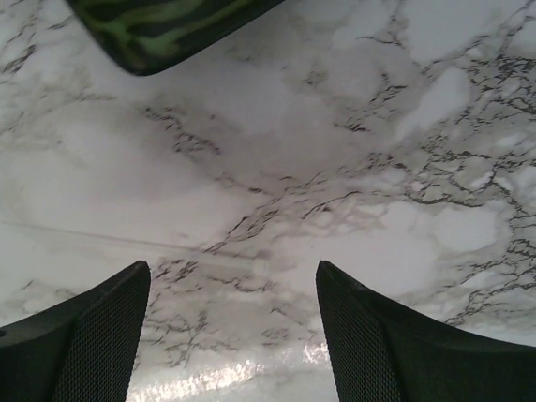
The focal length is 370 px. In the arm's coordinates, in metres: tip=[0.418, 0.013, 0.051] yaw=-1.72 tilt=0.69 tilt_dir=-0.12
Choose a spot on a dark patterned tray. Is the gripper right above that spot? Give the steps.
Dark patterned tray: at (162, 22)
Spot straight below the gripper: (229, 247)
Gap right in the image ≈ -0.026 m
Gap up in the image ≈ 0.097 m
Image right, in the arm's axes = (cos(yaw), sin(yaw)) = (cos(-1.72), sin(-1.72)) = (-0.149, -0.989)
Image up, in the arm's axes = (-sin(yaw), cos(yaw)) = (0.989, -0.149)
Move = gap right × image right + gap up × image up = -0.026 × (-0.149, -0.989) + 0.097 × (0.989, -0.149) = (0.100, 0.011) m
Goal = tip + move = (0.418, 0.013) + (0.100, 0.011) = (0.518, 0.024) m
Length of the move = √(0.100² + 0.011²) = 0.101 m
Lined up (within 0.02 m)? 0.101 ≥ 0.02, so no
